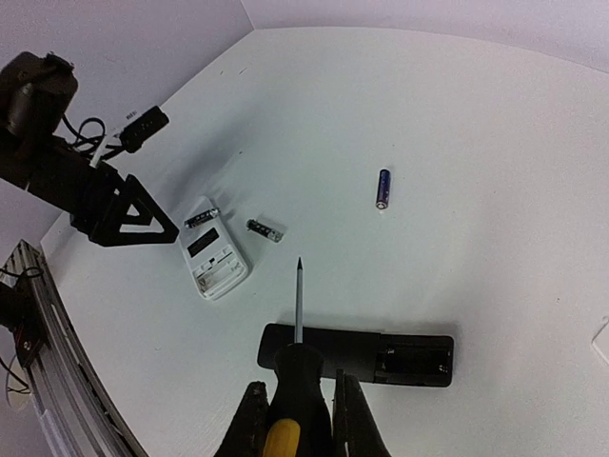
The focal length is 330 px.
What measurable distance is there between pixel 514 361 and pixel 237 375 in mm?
222

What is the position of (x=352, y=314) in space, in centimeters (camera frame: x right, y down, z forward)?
(4.4, 6.9, 25.6)

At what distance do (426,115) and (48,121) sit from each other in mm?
390

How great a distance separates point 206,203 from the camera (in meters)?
0.379

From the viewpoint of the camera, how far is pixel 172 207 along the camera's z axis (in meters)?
0.413

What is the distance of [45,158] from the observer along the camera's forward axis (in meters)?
0.224

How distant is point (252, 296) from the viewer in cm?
29.7

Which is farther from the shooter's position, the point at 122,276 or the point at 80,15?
the point at 80,15

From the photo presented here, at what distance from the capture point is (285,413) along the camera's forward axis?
0.079m

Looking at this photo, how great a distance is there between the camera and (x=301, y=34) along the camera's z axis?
0.606 meters

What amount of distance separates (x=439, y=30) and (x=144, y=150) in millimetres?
578

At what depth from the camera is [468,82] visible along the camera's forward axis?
1.196 feet

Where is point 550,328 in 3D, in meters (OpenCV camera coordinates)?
(0.192, 0.076, 0.190)

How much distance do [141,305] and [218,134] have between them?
27.4cm

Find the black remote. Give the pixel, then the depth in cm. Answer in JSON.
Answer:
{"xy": [357, 353], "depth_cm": 22.5}

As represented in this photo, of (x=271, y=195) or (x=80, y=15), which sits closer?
(x=271, y=195)

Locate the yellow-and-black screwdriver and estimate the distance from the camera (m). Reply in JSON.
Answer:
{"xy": [300, 382], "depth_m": 0.091}

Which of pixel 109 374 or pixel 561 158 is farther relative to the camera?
pixel 109 374

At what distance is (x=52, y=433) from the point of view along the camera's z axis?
256mm
